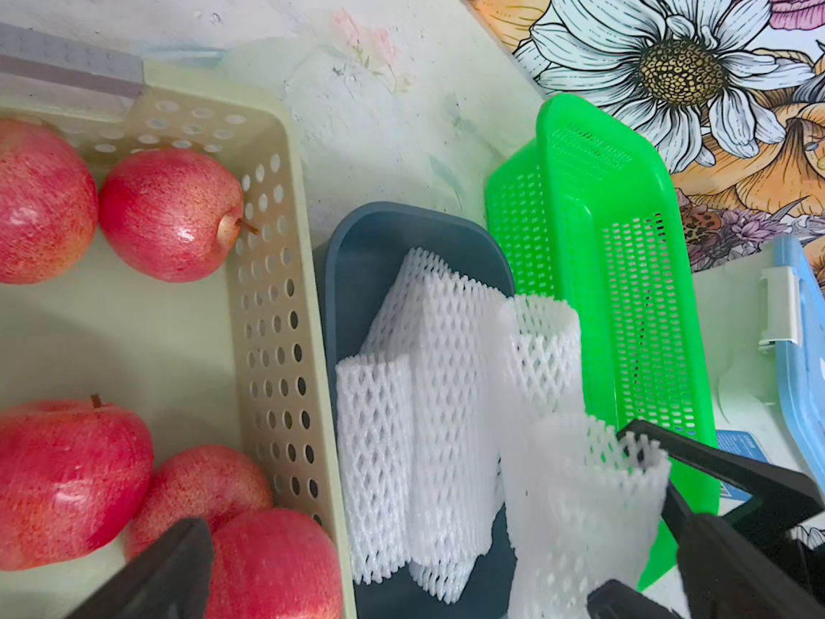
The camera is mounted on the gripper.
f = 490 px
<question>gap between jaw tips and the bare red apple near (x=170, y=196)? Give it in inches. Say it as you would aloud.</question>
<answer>eight inches</answer>
